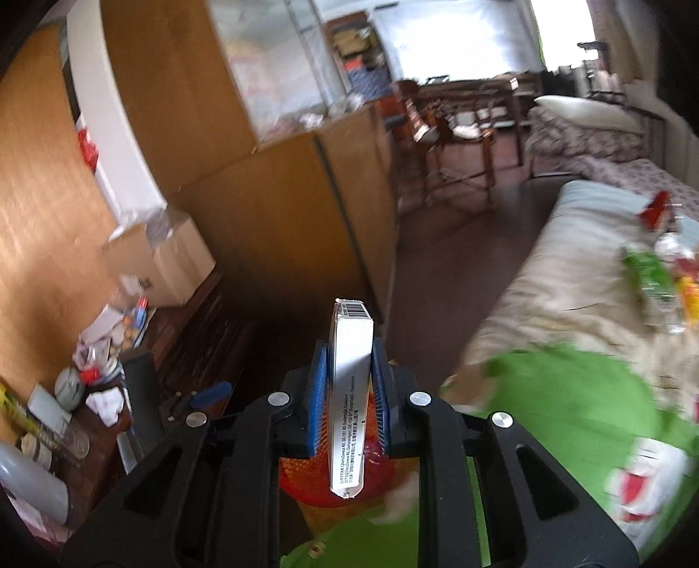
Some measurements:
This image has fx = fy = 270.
<question>From this vantage point, how far off is the point at (139, 253)? A rough figure will do. Don't use digits.</question>
<answer>fifty-six centimetres</answer>
<question>Estimate the camera's range to the point at (293, 448). A rough figure will do. Don't use digits.</question>
<answer>seven centimetres</answer>
<question>Looking at this photo, is the point at (461, 316) or the point at (200, 103) farther from where the picture was taken?</question>
<answer>the point at (461, 316)</answer>
<question>distance from camera to the point at (369, 136)? A rough figure will do. Don't use digits.</question>
<answer>one hundred three centimetres</answer>
